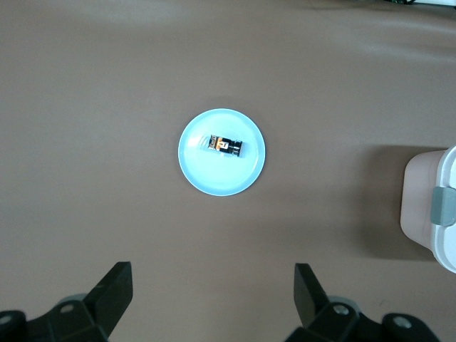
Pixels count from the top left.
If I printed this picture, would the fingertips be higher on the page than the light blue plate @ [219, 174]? no
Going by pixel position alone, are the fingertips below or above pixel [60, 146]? below
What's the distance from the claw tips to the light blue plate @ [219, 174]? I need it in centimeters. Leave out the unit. 44.3
